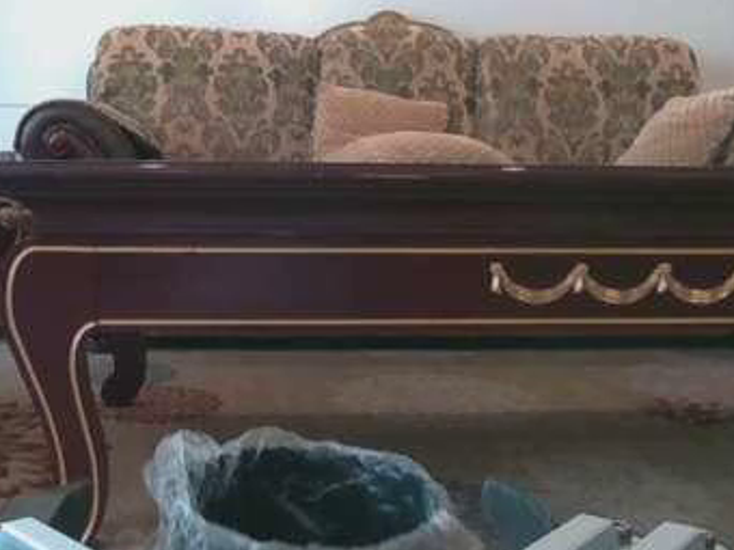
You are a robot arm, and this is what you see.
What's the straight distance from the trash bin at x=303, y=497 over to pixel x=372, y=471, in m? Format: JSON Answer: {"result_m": 0.07}
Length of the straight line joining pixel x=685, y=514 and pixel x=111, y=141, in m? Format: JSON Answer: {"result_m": 1.59}
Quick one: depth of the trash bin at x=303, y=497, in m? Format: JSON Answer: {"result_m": 0.76}
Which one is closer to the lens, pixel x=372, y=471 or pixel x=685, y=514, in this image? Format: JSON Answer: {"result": "pixel x=372, y=471"}
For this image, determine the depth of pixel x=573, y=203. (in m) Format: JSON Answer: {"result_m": 1.11}
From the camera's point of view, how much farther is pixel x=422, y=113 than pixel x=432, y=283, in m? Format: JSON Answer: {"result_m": 1.77}
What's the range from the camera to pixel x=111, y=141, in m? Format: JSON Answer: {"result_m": 2.17}
